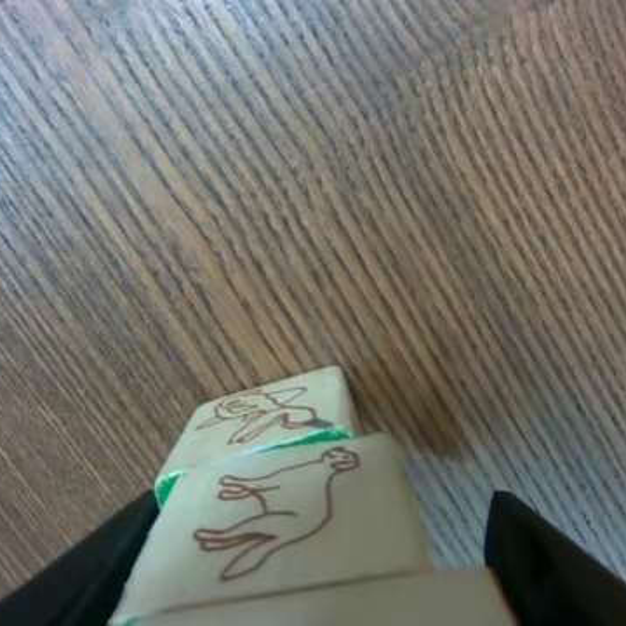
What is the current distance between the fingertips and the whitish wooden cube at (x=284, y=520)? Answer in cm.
The fingertips are 2.7 cm from the whitish wooden cube at (x=284, y=520).
